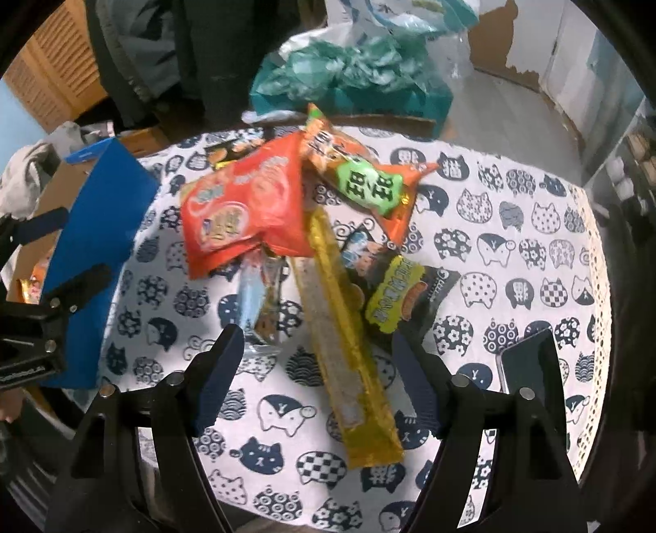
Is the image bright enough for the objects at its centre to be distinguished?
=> Yes, the central area is lit well enough for the objects to be distinguished clearly.
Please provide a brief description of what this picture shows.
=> The picture shows several colourful snack packets and a dark smartphone on a table covered with a cat-patterned cloth, with black gripper parts in the foreground and a blue box to the left.
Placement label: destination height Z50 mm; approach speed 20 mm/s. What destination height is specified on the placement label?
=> The specified destination height is Z50 mm.
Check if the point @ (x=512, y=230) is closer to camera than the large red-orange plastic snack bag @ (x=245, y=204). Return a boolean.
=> false
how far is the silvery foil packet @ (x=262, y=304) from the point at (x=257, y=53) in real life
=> I'd say 0.444 metres.
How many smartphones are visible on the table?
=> There is one smartphone visible on the table.
